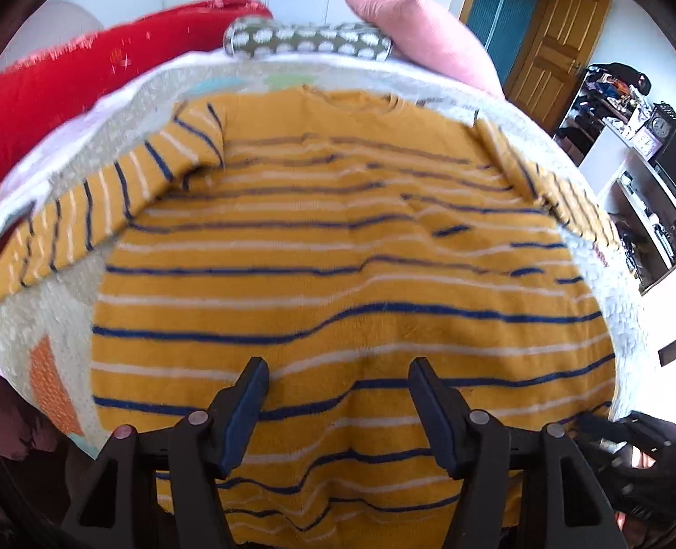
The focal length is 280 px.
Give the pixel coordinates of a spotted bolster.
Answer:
(305,41)

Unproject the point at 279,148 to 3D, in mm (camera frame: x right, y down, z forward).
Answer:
(-54, -116, 233)

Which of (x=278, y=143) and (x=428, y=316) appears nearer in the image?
(x=428, y=316)

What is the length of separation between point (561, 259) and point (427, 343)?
193mm

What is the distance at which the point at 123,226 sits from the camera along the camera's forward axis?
155 millimetres

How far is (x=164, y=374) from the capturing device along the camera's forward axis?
0.112 meters

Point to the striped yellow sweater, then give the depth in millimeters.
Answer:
[341, 266], 158 millimeters

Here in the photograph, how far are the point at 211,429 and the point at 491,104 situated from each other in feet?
2.285

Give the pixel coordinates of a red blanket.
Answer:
(72, 81)

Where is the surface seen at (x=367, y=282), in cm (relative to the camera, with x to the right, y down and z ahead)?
(1.5, 0.4, 14.5)

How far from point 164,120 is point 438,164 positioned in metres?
0.348

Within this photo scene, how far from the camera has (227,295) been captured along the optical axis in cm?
14.0

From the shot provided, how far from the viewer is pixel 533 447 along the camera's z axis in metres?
0.055

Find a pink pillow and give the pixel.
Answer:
(422, 36)

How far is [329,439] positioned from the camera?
107 mm

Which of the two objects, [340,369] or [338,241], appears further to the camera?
[338,241]

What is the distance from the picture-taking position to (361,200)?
0.195m

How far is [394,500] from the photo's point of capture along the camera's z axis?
3.66 inches

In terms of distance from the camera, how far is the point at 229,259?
0.503 feet

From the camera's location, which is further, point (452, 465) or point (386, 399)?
point (386, 399)

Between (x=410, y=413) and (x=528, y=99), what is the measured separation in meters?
3.135
